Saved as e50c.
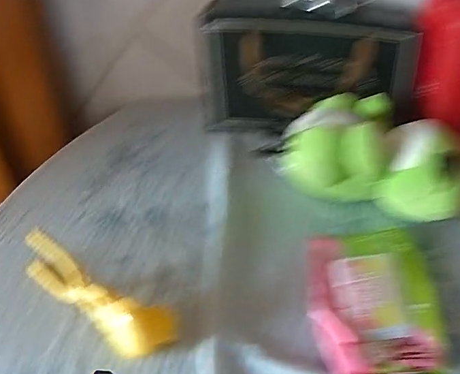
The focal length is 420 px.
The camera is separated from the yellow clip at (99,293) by 329 millimetres.
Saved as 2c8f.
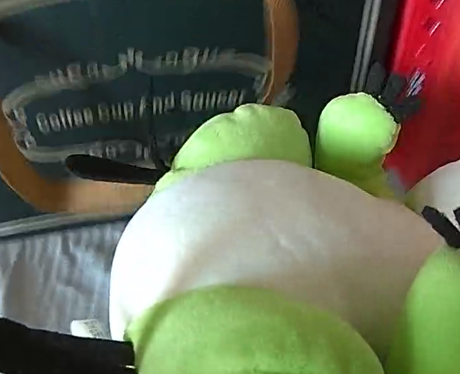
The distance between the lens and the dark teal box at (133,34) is 189 millimetres.
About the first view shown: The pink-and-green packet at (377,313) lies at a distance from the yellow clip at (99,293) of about 232 millimetres.
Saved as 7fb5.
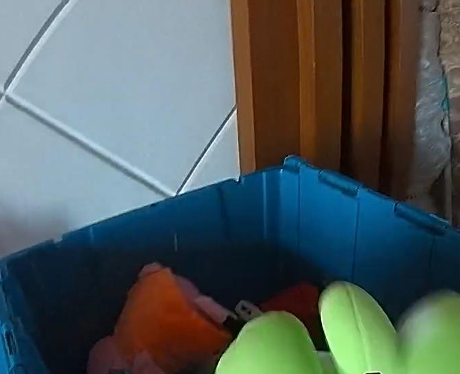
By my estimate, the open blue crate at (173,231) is 472 millimetres from the camera.
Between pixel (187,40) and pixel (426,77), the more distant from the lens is pixel (426,77).
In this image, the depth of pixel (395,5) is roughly 840 millimetres.
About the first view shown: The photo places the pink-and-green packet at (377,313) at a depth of 319 millimetres.
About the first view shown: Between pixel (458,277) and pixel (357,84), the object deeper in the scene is pixel (357,84).
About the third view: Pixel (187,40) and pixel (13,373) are 676 millimetres apart.
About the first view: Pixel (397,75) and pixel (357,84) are 52 millimetres apart.
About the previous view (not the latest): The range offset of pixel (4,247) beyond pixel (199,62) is 48 millimetres.
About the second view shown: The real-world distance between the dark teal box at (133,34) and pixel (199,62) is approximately 36 millimetres.
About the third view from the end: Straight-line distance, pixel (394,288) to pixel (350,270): 43 millimetres.
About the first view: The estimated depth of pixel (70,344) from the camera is 331 millimetres.
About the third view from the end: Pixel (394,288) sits 337 millimetres from the camera.
